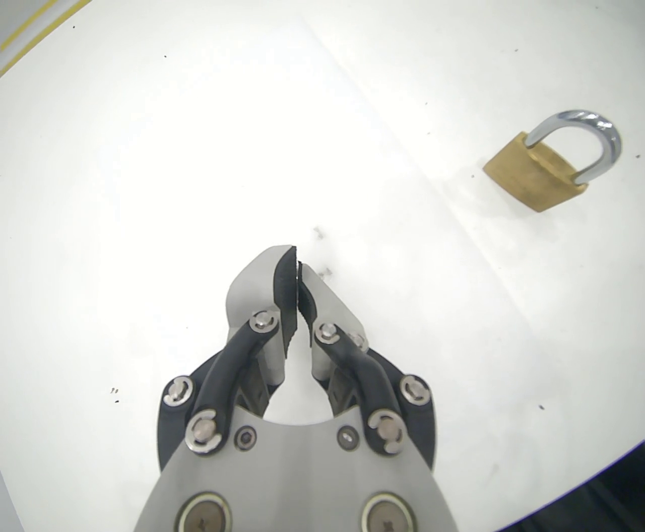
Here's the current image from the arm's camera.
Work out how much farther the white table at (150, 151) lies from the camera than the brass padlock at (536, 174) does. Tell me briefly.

It's 6.6 cm deeper.

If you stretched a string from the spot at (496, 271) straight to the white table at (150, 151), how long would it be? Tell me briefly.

26.3 cm

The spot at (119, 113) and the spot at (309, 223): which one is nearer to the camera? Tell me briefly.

The spot at (309, 223) is the nearer one.

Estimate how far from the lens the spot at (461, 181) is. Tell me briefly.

It's 15.1 cm away.

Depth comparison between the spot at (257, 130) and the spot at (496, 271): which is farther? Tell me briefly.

My answer is the spot at (257, 130).

